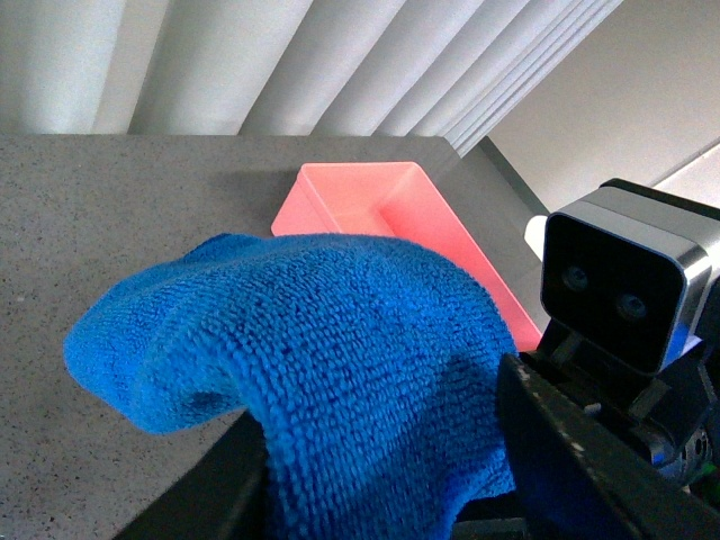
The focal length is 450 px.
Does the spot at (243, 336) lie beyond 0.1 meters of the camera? nope
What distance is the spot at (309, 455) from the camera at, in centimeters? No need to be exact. 7 centimeters
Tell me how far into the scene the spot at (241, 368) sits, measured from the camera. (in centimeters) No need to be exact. 8 centimeters
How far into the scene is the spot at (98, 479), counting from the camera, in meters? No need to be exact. 0.32 meters
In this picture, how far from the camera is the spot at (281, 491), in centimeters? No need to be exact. 7 centimeters
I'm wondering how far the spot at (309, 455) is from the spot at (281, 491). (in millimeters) 7 millimeters
